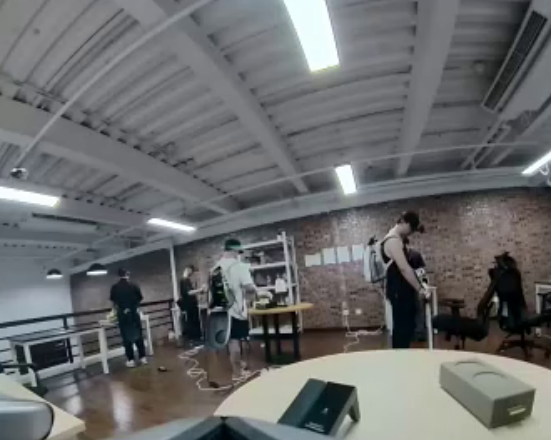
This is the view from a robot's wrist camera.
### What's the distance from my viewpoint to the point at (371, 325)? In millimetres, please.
It's roughly 4360 mm from the lens.

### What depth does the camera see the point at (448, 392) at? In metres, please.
0.511 m or so.

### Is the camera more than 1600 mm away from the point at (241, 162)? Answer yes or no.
yes

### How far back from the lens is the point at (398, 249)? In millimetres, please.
Looks like 2387 mm.

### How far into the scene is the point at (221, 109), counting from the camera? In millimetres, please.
It's 2695 mm away.

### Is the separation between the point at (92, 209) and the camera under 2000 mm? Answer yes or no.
no

